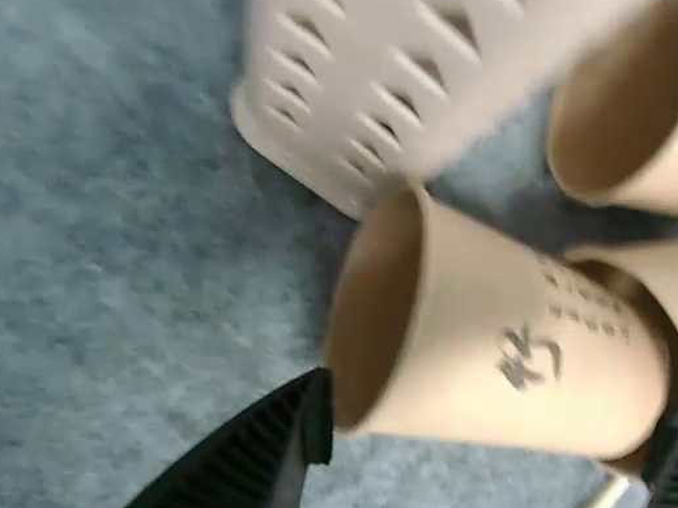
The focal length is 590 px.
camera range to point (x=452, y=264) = 137 mm
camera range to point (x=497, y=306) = 141 mm
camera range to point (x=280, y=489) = 94 mm
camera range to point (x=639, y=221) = 231 mm
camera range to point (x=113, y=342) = 182 mm
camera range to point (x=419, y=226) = 179 mm
